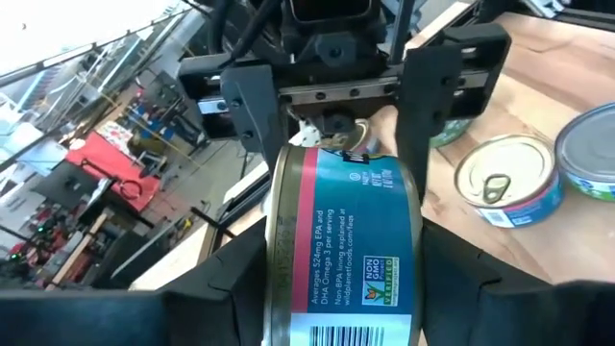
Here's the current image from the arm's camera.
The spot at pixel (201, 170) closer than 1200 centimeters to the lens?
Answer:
Yep
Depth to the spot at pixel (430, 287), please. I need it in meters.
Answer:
0.077 meters
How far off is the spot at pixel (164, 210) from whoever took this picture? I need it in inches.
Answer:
182.1 inches
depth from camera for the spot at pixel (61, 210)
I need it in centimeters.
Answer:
343.4 centimeters
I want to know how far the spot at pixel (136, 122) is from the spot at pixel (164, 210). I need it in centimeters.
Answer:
146.7 centimeters
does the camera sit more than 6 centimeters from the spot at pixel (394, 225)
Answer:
Yep
